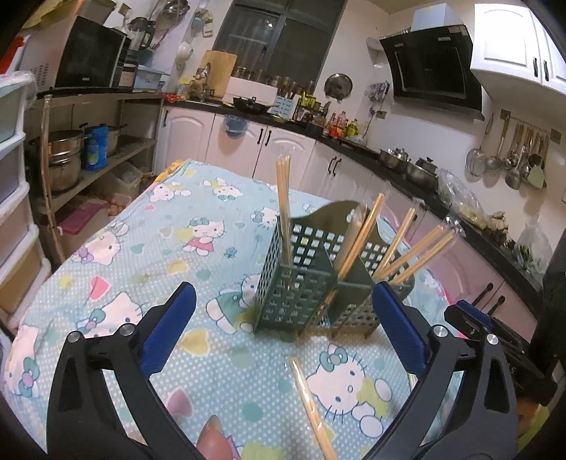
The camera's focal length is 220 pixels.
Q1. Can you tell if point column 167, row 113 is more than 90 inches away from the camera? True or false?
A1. false

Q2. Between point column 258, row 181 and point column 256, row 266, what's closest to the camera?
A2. It looks like point column 256, row 266 is nearer.

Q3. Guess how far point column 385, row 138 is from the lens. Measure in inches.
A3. Approximately 64.5 inches.

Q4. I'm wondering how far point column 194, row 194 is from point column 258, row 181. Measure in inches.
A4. Just about 10.0 inches.

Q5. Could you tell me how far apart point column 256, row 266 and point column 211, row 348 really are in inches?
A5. Roughly 6.3 inches.

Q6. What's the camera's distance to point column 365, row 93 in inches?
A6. Somewhere near 75.1 inches.

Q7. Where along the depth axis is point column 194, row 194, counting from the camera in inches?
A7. It's 19.3 inches away.

